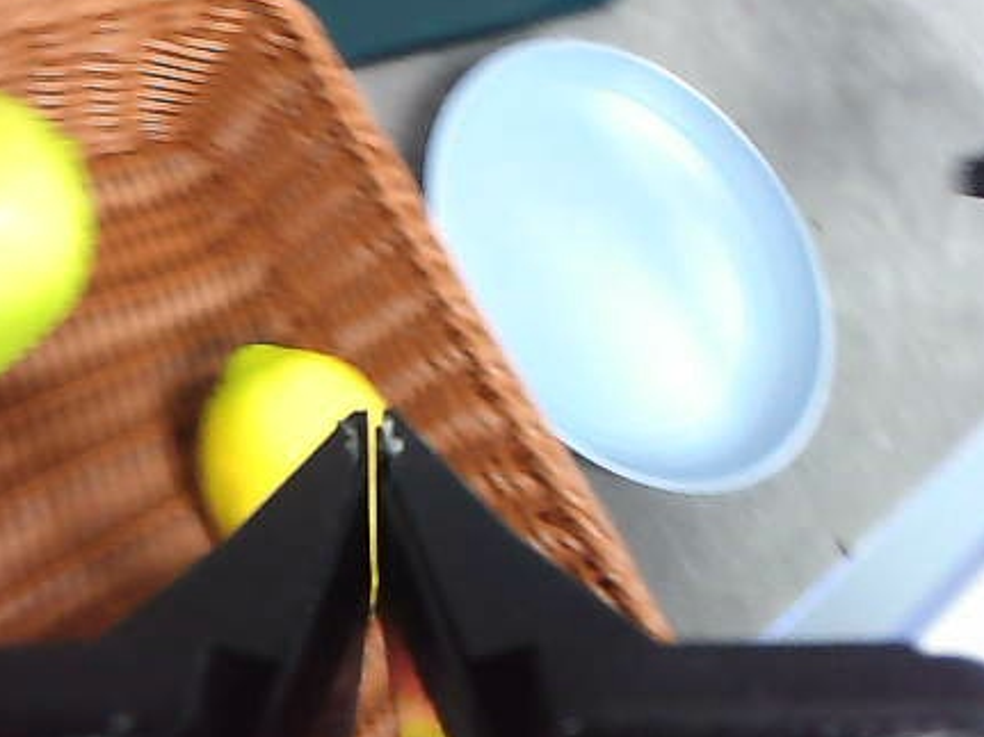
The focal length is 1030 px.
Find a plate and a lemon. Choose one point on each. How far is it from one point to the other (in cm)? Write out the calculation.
Plate: pixel (638, 258), depth ≈ 45.8 cm
Lemon: pixel (277, 405), depth ≈ 28.9 cm
Difference in the image plane ≈ 14.8 cm
Depth difference = 45.8 - 28.9 = 16.9 cm
Straight-line distance = sqrt(difference in the image plane^2 + depth difference^2) = sqrt(14.8^2 + 16.9^2) = 22.5 cm
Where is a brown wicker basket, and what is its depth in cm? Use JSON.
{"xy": [7, 509], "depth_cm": 28.9}
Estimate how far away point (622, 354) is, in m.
0.431
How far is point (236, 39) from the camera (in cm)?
34.9
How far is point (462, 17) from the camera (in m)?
0.469
